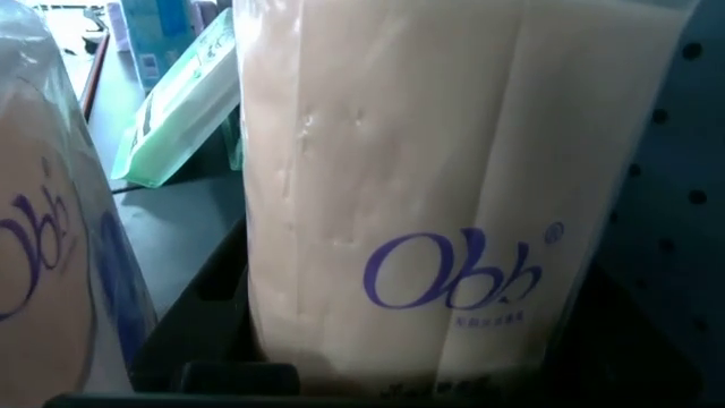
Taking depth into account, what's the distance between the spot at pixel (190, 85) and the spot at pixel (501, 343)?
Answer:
Best guess: 384 mm.
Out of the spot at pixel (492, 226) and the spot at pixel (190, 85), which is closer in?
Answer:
The spot at pixel (492, 226) is nearer the lens.
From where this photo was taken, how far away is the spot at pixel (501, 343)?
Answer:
Roughly 68 mm from the viewpoint.
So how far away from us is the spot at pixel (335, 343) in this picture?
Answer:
It's roughly 68 mm from the lens.
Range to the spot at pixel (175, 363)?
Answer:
The depth is 67 mm.
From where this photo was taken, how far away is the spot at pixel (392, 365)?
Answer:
Roughly 68 mm.
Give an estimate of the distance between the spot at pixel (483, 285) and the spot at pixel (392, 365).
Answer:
About 22 mm, straight-line.
